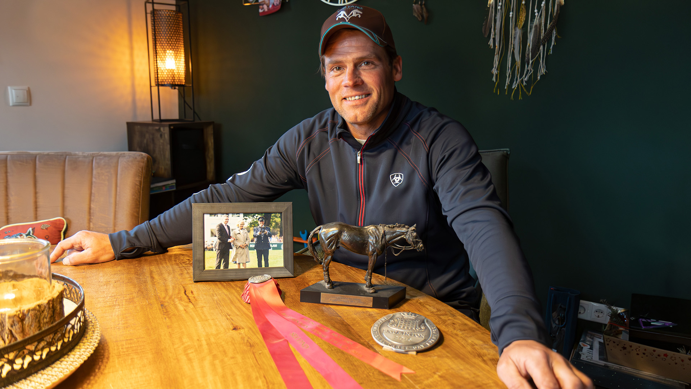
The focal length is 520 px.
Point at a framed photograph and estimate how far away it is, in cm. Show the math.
Position in the image: (242, 241)
Edge pixels: (192, 244), (292, 237)
Size in the image = √((292 − 192)² + (244 − 237)²) = 100 px
True size ≈ 20.7 cm
Distance from the camera = focal length × true size ÷ size in the image = 520 × 20.7 ÷ 100 = 107.6 cm
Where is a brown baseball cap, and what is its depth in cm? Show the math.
Position in the image: (358, 22)
Edge pixels: (322, 25), (388, 26)
Size in the image = √((388 − 322)² + (26 − 25)²) = 66 px
True size ≈ 15.2 cm
Distance from the camera = focal length × true size ÷ size in the image = 520 × 15.2 ÷ 66 = 119.8 cm
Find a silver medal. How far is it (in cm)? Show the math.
Position in the image: (405, 332)
Edge pixels: (371, 330), (438, 334)
Size in the image = √((438 − 371)² + (334 − 330)²) = 67 px
True size ≈ 10.8 cm
Distance from the camera = focal length × true size ÷ size in the image = 520 × 10.8 ÷ 67 = 83.8 cm
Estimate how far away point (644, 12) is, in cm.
159.0
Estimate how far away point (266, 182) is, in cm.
137.8
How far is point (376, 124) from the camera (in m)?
1.291
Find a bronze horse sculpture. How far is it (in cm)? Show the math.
Position in the image: (362, 244)
Edge pixels: (308, 247), (419, 238)
Size in the image = √((419 − 308)² + (247 − 238)²) = 111 px
True size ≈ 20.8 cm
Distance from the camera = focal length × true size ÷ size in the image = 520 × 20.8 ÷ 111 = 97.4 cm
